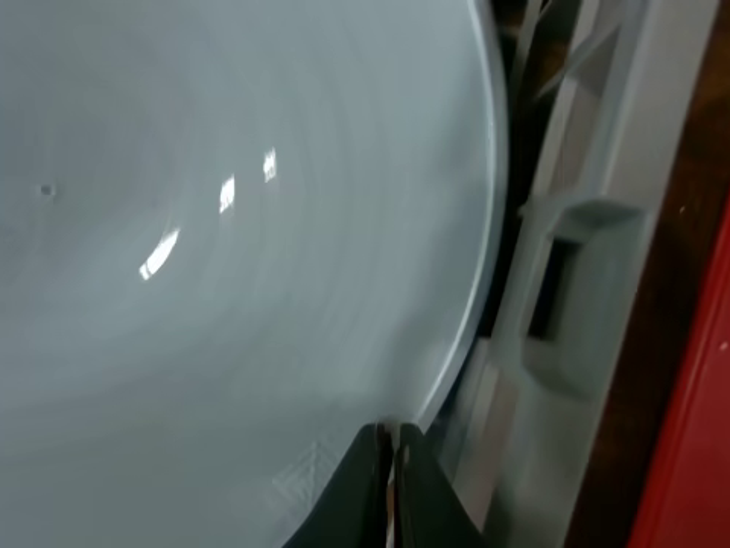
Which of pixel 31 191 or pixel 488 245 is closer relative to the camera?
pixel 488 245

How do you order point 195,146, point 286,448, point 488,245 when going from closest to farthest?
point 488,245
point 286,448
point 195,146

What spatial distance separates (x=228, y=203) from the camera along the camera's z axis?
7.01 inches

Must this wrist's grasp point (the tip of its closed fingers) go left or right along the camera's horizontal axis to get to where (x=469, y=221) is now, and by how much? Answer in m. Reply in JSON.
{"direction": "right", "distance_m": 0.025}

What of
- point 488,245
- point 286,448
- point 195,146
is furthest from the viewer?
point 195,146

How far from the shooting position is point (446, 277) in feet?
0.47

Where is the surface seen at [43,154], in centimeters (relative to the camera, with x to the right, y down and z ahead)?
(-11.6, -4.3, 18.4)

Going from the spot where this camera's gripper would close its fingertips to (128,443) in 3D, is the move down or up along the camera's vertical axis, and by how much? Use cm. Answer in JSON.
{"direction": "down", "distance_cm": 2.4}

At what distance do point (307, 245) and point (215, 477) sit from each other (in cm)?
8.0

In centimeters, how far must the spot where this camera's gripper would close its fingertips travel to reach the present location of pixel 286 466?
7.1

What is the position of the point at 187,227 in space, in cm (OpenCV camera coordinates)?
(-6.3, -1.7, 18.2)

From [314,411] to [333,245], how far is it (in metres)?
0.05

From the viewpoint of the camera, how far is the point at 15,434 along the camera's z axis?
0.576ft

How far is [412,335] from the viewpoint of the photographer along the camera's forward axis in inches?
5.79

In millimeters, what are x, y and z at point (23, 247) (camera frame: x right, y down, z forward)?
(-124, -10, 186)

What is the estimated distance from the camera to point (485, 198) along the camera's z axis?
0.14 metres

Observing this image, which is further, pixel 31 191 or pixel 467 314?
pixel 31 191

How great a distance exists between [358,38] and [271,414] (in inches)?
4.79

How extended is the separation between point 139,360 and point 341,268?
81 millimetres

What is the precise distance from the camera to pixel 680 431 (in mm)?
162

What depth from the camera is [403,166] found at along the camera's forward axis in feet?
0.49

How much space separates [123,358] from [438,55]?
0.15m

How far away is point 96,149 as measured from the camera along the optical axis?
0.604ft

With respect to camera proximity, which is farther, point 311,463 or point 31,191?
point 31,191

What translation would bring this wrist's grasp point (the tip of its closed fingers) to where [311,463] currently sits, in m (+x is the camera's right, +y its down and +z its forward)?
(-0.021, 0.024, 0.056)

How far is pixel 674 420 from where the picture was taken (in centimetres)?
15.8

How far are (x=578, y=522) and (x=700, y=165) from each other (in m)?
0.13
